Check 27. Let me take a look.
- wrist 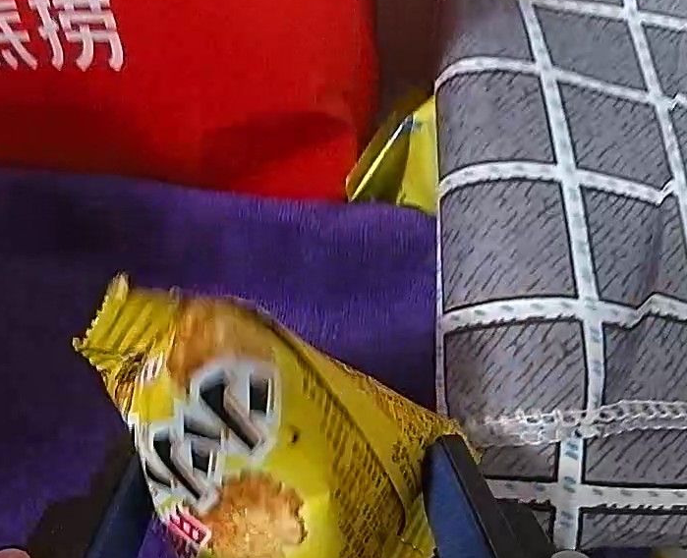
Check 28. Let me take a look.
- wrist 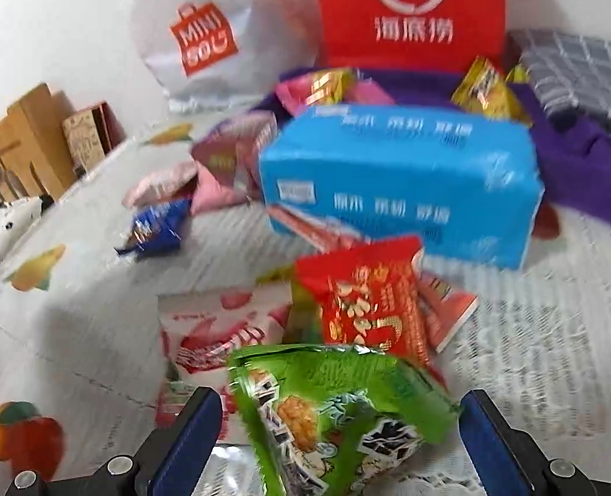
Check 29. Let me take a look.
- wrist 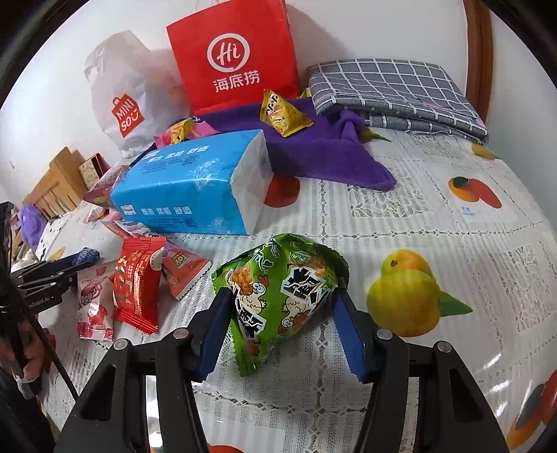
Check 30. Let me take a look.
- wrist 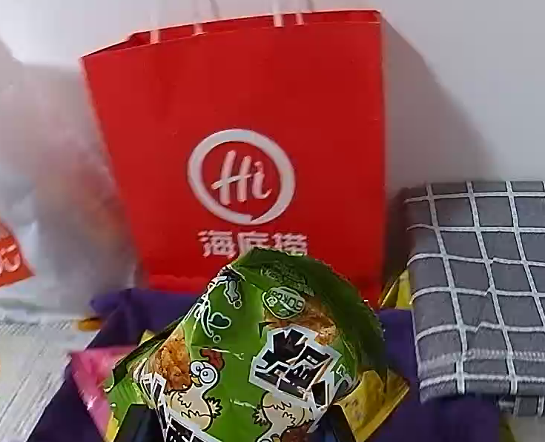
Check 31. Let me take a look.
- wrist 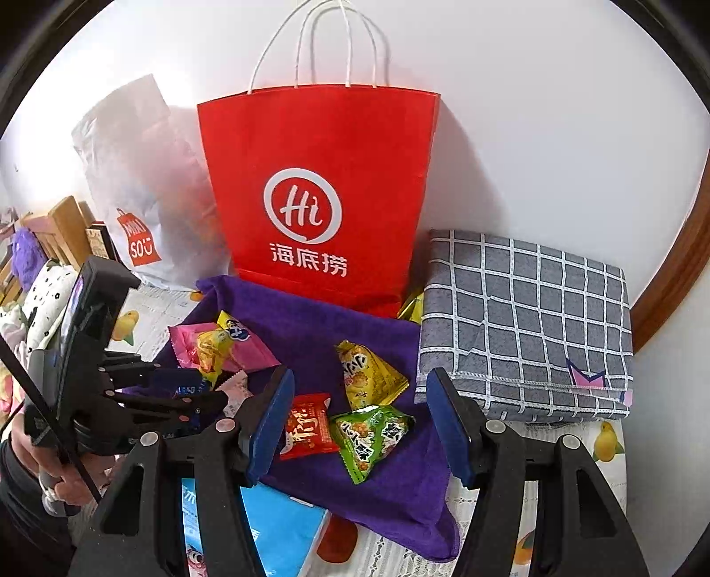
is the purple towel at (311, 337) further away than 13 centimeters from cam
Yep

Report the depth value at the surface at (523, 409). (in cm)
About 22.3 centimeters

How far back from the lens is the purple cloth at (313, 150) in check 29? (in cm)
About 19.1 centimeters

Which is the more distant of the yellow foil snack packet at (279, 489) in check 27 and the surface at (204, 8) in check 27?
The surface at (204, 8) in check 27

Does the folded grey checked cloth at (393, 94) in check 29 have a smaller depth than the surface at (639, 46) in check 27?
Nope

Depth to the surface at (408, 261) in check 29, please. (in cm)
About 13.0 centimeters

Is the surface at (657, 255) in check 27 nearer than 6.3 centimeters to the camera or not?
Nope

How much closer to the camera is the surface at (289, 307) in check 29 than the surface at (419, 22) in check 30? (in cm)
27.6 centimeters

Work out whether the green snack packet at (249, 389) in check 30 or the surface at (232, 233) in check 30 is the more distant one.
The surface at (232, 233) in check 30

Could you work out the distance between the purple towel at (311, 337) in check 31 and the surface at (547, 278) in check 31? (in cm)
About 31.9 centimeters

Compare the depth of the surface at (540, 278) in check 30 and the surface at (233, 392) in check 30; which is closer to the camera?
The surface at (233, 392) in check 30

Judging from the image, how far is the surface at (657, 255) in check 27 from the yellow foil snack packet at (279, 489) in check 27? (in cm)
About 11.5 centimeters

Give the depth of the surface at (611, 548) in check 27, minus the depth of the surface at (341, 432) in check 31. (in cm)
-11.1 centimeters

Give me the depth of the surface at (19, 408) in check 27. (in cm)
About 17.1 centimeters

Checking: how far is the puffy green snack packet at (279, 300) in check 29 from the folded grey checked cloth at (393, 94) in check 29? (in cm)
About 37.1 centimeters

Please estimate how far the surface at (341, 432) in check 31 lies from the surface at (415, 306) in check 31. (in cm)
About 16.8 centimeters

